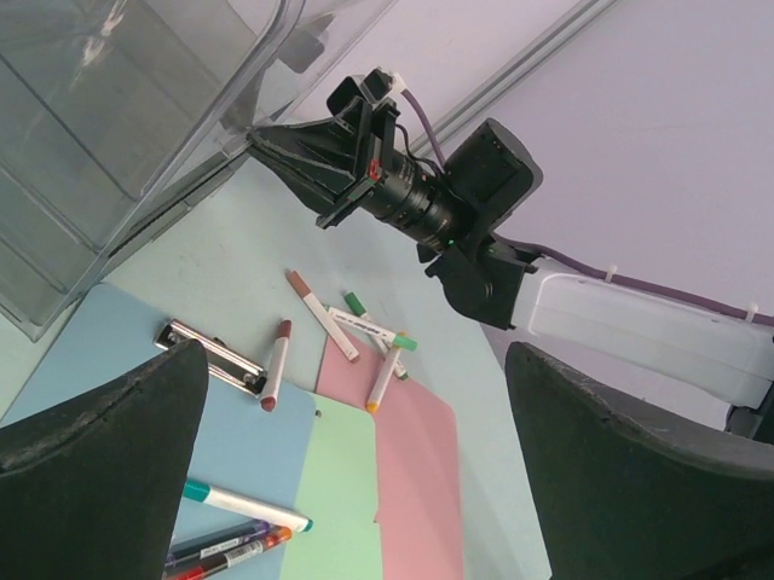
<question>Suppose a fan blew on the red-capped marker at x=269, y=395 from the side that faces the centre of the picture. Which way would it get pushed, right or left?</question>
<answer>left</answer>
<question>Is the horizontal gap from the metal clip at x=230, y=367 to the right edge bigger than half the image width?</question>
<answer>yes</answer>
